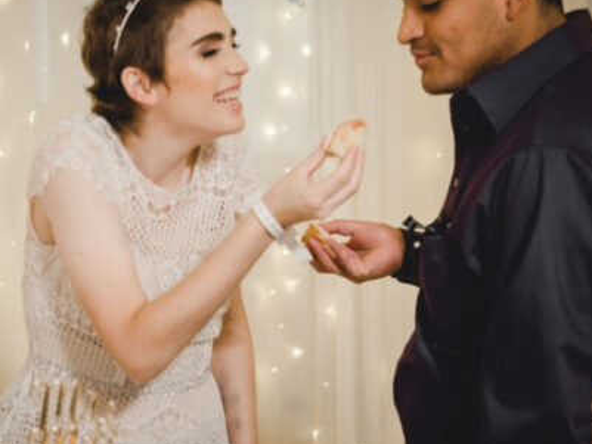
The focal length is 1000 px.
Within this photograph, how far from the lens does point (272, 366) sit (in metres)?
3.23

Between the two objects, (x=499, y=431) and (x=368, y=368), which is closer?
(x=499, y=431)

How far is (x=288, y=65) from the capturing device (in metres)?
3.18

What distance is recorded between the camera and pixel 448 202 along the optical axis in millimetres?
1845

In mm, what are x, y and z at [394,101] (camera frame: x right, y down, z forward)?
(314, -386, 3187)

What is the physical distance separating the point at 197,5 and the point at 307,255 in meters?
0.61

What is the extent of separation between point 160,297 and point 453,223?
577 mm

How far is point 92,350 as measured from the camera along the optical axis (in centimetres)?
199

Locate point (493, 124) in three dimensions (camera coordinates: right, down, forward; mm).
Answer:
(313, -155, 1597)

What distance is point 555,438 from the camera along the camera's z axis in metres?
1.34

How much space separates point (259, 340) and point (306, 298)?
0.20 meters

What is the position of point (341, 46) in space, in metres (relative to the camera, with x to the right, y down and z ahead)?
(0.15, -0.56, 3.16)

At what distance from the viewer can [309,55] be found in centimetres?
318

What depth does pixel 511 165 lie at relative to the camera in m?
1.40

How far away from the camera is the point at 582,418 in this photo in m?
1.33

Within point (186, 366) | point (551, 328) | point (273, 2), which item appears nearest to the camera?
point (551, 328)

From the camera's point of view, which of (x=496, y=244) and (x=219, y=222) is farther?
(x=219, y=222)

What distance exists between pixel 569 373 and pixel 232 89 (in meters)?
0.98

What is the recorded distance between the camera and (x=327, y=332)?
3228mm

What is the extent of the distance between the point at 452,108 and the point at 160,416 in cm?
83

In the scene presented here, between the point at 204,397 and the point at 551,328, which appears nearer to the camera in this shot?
the point at 551,328

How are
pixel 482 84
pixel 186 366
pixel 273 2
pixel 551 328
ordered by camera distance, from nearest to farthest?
pixel 551 328, pixel 482 84, pixel 186 366, pixel 273 2

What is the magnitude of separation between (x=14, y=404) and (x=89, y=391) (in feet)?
0.54
